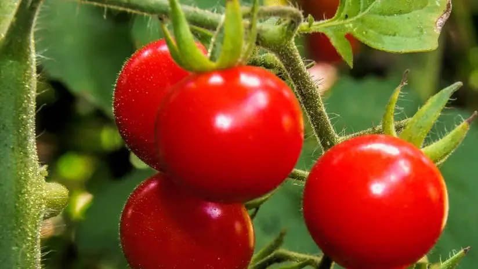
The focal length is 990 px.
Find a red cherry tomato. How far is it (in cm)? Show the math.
Pixel: (230, 133)
Edge pixels: (157, 144), (302, 123)
Span in the image = √((302 - 157)² + (144 - 123)²) = 147 px
Real span ≈ 2.3 cm
Depth = focal length · real span / span in the image = 990 · 2.3 / 147 = 15.5 cm
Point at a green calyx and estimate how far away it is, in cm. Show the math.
Pixel: (427, 123)
Edge pixels: (387, 106), (463, 138)
Span in the image = √((463 - 387)² + (138 - 106)²) = 82 px
Real span ≈ 1.5 cm
Depth = focal length · real span / span in the image = 990 · 1.5 / 82 = 18.1 cm
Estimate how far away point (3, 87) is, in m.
0.18
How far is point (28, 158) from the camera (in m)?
0.18
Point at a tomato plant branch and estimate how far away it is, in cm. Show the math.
Pixel: (307, 93)
Edge pixels: (282, 45), (332, 145)
Span in the image = √((332 - 282)² + (145 - 45)²) = 112 px
Real span ≈ 2.1 cm
Depth = focal length · real span / span in the image = 990 · 2.1 / 112 = 18.6 cm
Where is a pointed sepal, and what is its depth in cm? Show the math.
Pixel: (427, 116)
Edge pixels: (407, 140), (456, 82)
Span in the image = √((456 - 407)² + (140 - 82)²) = 76 px
Real span ≈ 1.4 cm
Depth = focal length · real span / span in the image = 990 · 1.4 / 76 = 18.2 cm
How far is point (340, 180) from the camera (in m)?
0.17
